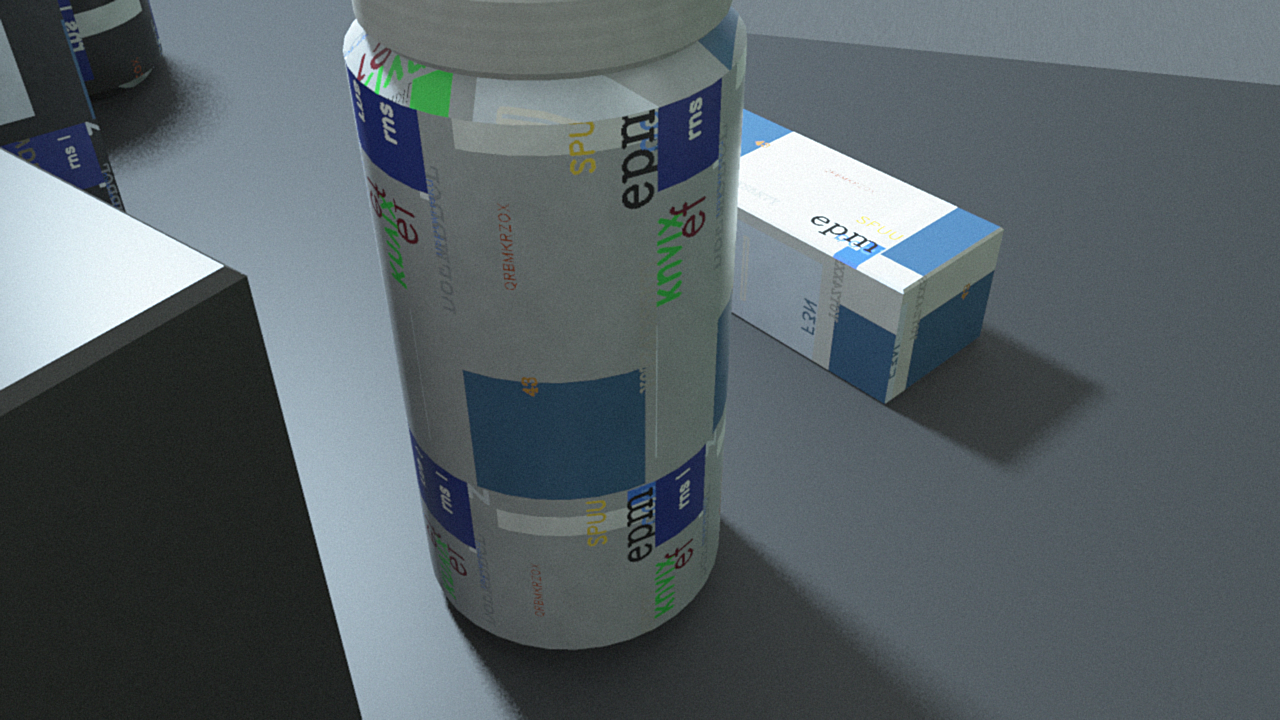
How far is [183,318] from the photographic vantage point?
162 millimetres

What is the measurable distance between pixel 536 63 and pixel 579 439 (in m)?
0.074

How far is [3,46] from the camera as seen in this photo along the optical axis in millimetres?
239

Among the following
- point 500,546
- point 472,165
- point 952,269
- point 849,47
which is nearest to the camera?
point 472,165

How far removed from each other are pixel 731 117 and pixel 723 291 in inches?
1.45

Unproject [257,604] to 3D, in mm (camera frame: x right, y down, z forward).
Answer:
(-65, 41, 197)

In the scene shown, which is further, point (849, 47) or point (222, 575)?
point (849, 47)

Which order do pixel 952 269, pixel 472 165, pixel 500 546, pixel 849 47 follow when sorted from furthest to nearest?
pixel 849 47
pixel 952 269
pixel 500 546
pixel 472 165

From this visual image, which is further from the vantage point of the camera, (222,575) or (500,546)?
(500,546)

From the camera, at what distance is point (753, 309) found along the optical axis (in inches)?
13.96

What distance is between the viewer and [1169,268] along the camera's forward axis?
1.255 feet

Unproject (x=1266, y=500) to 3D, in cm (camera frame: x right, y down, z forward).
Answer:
(16.1, 3.6, 30.0)

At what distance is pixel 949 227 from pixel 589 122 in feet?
0.585

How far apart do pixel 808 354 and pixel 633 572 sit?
0.395 feet

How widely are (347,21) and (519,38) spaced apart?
0.407m

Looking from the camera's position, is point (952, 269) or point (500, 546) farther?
point (952, 269)

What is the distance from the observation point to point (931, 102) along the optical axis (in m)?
0.477

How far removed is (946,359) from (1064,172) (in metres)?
0.130

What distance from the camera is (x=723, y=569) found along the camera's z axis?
11.12 inches

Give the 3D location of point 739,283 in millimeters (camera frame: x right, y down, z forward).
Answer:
(30, -23, 354)

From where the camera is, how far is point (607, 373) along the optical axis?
0.210 metres

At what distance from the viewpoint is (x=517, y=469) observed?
0.224m

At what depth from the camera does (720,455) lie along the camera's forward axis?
254 mm
